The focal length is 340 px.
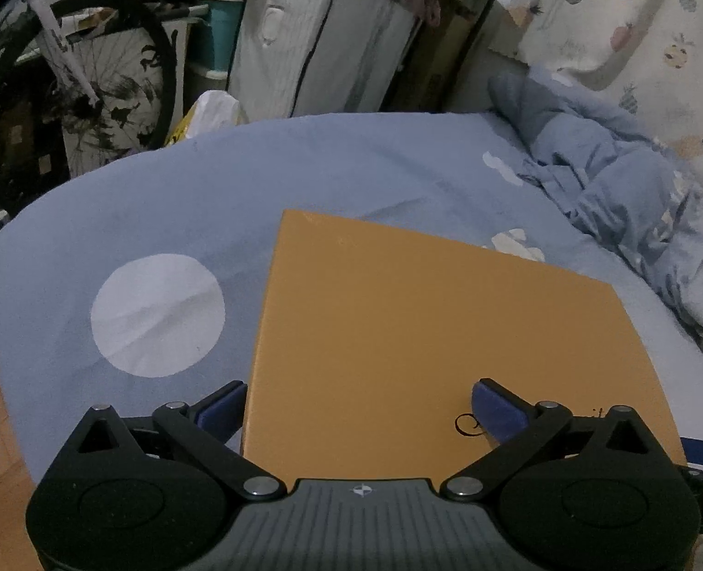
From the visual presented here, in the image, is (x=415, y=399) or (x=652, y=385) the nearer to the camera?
(x=415, y=399)

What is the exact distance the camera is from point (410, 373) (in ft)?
0.455

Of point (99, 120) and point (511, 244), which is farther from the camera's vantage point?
point (99, 120)

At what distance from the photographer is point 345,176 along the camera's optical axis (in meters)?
0.358

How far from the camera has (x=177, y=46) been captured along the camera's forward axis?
77.2cm

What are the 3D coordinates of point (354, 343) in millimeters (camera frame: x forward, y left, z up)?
(143, -1, -24)

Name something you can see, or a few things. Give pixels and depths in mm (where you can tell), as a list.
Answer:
- bicycle [93, 73]
- bedsheet [309, 165]: 354 mm
- crumpled blue duvet [630, 206]: 470 mm
- flat orange-brown box [437, 330]: 156 mm

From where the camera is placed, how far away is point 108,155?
2.685ft

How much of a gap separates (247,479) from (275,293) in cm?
10.1

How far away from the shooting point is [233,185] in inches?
11.64

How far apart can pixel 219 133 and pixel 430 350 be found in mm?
353

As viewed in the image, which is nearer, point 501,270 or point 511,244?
point 501,270

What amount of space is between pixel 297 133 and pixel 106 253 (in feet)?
0.918

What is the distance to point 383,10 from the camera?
0.630 meters

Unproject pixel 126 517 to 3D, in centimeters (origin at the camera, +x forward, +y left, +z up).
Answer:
(4.0, 4.0, -4.0)

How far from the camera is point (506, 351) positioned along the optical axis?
0.515 ft

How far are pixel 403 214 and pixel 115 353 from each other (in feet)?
0.927

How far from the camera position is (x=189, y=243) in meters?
0.235
